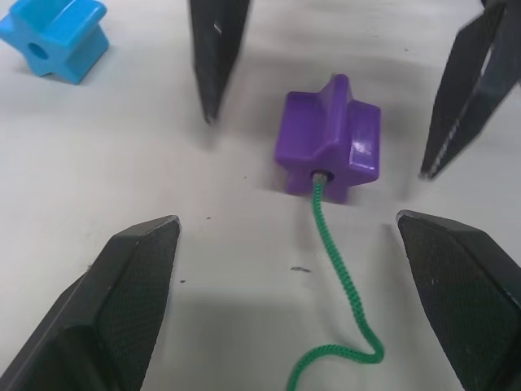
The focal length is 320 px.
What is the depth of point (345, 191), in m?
0.109
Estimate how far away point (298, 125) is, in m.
0.105
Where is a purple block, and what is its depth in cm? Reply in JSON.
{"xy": [330, 130], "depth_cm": 9.3}
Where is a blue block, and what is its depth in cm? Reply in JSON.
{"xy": [59, 36], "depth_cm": 12.8}
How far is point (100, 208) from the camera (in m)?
0.111
